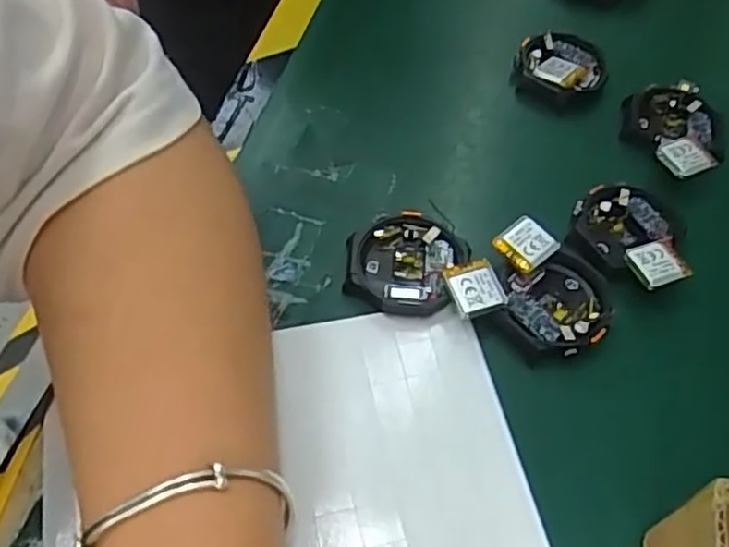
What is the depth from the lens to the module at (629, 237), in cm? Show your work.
Opposite edges: (566, 238), (676, 238)
True size across the view ≈ 5.0 cm
Size in the image = 676 - 566 = 110 px
Focal length ≈ 700 px
Depth = focal length * true size / size in the image = 700 * 5.0 / 110 = 31.8 cm
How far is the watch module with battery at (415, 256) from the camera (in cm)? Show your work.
Opposite edges: (342, 287), (502, 288)
True size across the view ≈ 6.9 cm
Size in the image = sqrt((502 - 342)^2 + (288 - 287)^2) = 160 px
Depth = focal length * true size / size in the image = 700 * 6.9 / 160 = 30.2 cm
